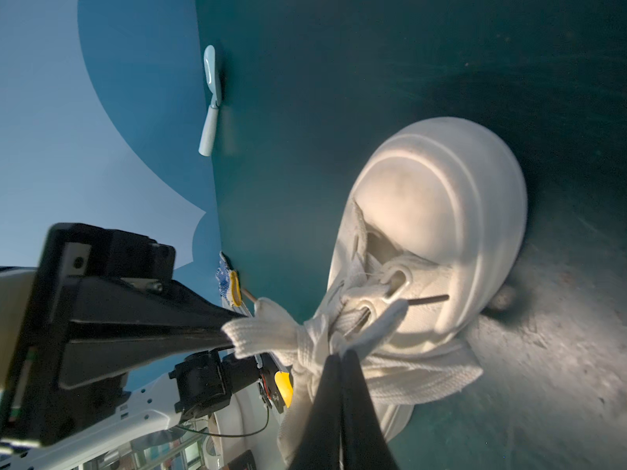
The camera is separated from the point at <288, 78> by 0.278 metres.
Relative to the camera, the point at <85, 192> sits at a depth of 0.589 metres.
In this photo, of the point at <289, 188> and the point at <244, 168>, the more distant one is the point at <244, 168>.
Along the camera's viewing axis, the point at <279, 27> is 0.275 metres out.
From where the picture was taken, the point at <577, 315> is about 0.110 metres away.
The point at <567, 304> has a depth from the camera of 0.112 metres.
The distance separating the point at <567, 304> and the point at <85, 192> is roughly 0.764 metres.
